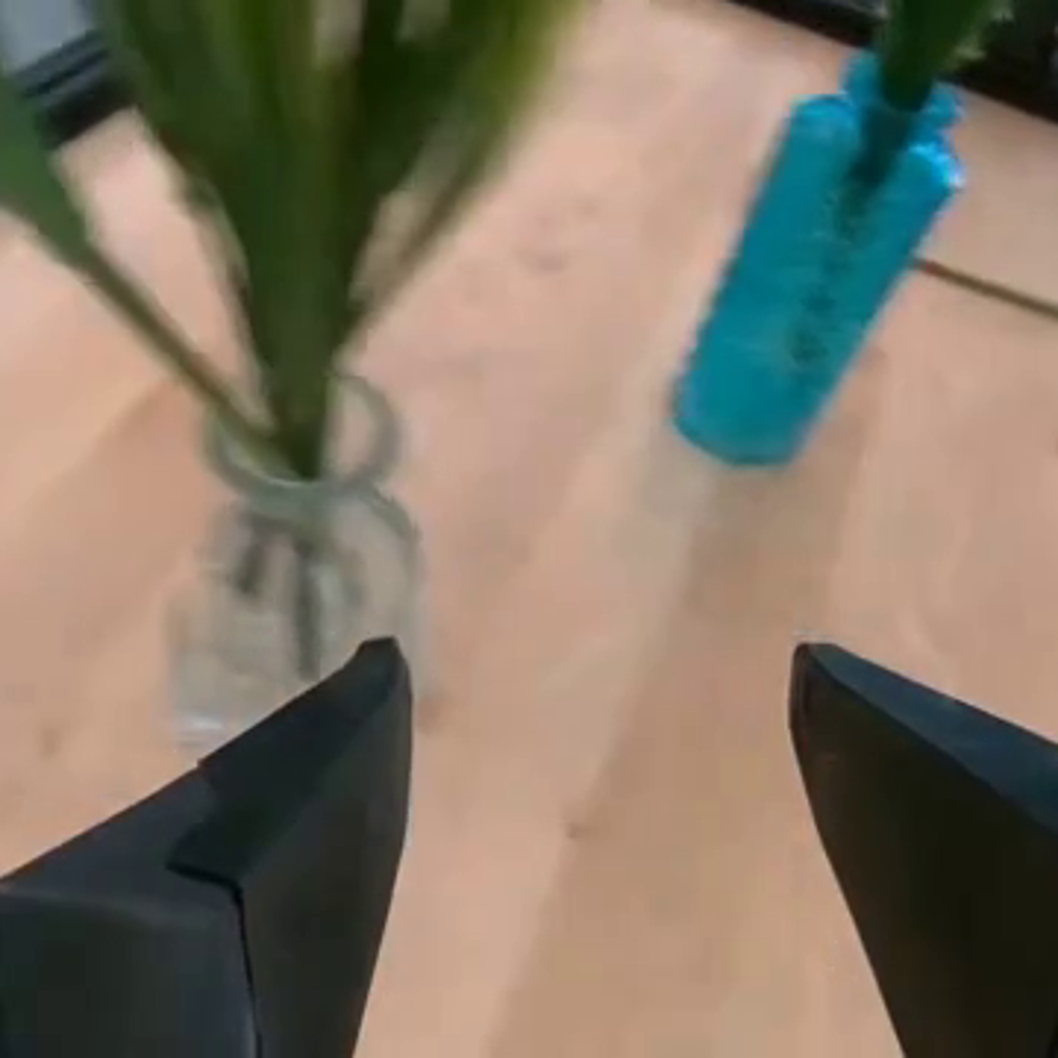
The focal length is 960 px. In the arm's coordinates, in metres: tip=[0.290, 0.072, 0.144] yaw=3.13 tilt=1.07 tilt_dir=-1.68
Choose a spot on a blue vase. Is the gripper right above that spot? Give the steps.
Blue vase: pixel (865, 171)
Spot straight below the gripper: (443, 1030)
Error right in the image ≈ 0.092 m
Error up in the image ≈ 0.194 m
Image right, in the arm's axes = (cos(yaw), sin(yaw)) = (cos(3.13), sin(3.13)) = (-1.000, 0.012)
Image up, in the arm's axes = (-sin(yaw), cos(yaw)) = (-0.012, -1.000)
Move = error right × image right + error up × image up = 0.092 × (-1.000, 0.012) + 0.194 × (-0.012, -1.000) = (-0.094, -0.193) m
Target = tip + move = (0.290, 0.072) + (-0.094, -0.193) = (0.196, -0.121) m
Distance to move = √((-0.094)² + (-0.193)²) = 0.215 m
Lined up (within 0.02 m)? 0.215 ≥ 0.02, so no
